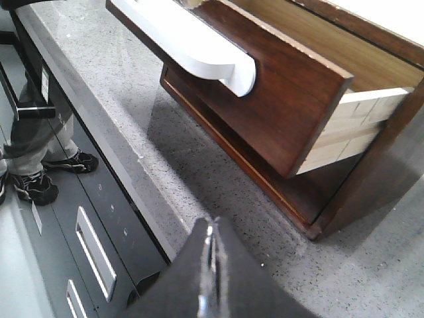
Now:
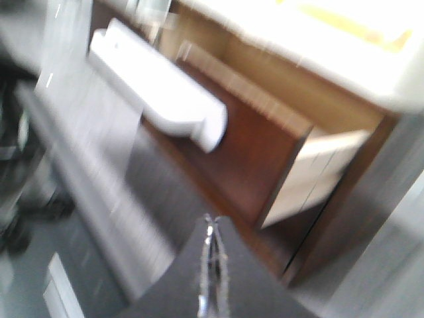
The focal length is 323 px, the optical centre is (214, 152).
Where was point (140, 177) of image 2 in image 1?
[163, 131]
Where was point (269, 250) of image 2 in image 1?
[295, 205]
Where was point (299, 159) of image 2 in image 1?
[341, 104]
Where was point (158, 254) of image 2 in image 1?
[184, 205]
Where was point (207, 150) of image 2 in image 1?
[239, 94]
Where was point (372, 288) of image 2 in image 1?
[399, 247]
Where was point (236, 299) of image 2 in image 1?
on the gripper
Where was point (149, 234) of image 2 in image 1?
[174, 186]
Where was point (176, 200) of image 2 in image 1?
[200, 154]
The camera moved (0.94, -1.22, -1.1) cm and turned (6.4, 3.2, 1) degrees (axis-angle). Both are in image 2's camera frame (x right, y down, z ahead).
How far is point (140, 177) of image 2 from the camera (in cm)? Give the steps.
Match in image 1: (163, 131)
Lens distortion: small
With the camera's turn undone = (163, 131) rotated by (-6.4, -3.2, -1) degrees = (144, 168)
Disparity in y = 168 - 177 = -9 px, too small to triangulate
Depth by eye ~ 44.0 cm
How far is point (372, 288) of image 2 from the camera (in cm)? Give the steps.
Match in image 1: (399, 247)
Lens distortion: small
With the camera's turn undone = (399, 247) rotated by (-6.4, -3.2, -1) degrees = (384, 281)
Disparity in x = 384 - 372 = 12 px
Pixels from centre = 384 - 214 = 170 px
Depth = (focal length * move right - pixels from centre * move ahead) / disparity = (323 * 0.94 - 170 * (-1.1)) / 12 = (303.62 - (-187)) / 12 = 490.62 / 12 = 40.9 cm
